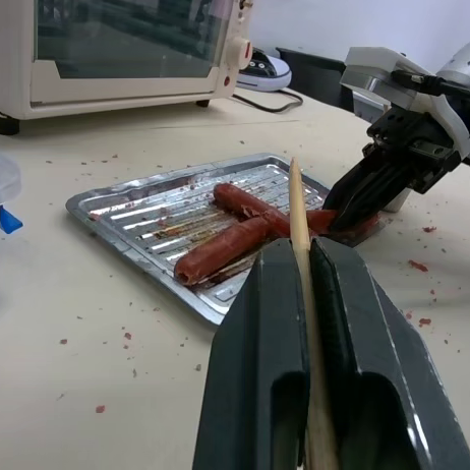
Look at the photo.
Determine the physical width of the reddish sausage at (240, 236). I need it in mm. ~18mm
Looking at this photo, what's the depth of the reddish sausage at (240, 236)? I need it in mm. ~258mm
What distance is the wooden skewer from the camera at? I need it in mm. ~65mm
